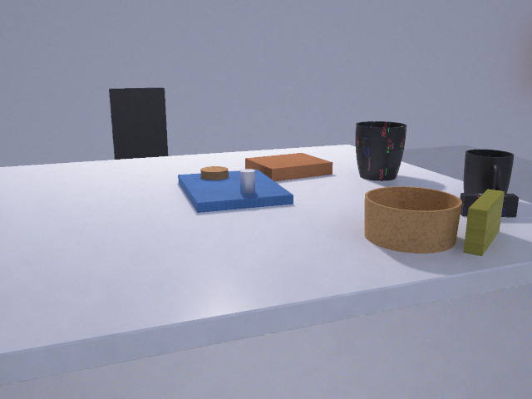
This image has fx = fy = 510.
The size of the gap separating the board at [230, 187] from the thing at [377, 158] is 19.1 cm.
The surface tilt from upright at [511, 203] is 0 deg.
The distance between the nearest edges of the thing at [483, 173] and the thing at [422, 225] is 13.9 cm.
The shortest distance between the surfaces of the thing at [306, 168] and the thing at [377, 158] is 4.9 cm.
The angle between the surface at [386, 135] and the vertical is 1 deg.
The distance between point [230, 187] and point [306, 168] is 20.2 cm.
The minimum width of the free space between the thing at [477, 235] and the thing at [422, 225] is 1.3 cm.
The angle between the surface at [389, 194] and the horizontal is 88 deg.
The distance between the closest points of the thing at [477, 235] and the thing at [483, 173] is 9.5 cm.
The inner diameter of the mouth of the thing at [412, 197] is 11.8 cm.
